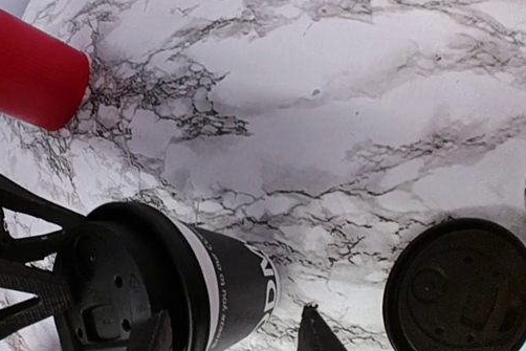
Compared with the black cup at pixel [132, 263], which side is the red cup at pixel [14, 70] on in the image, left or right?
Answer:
left
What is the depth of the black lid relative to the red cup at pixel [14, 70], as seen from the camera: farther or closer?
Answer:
closer
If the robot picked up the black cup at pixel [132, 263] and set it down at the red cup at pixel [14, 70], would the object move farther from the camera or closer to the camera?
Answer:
farther
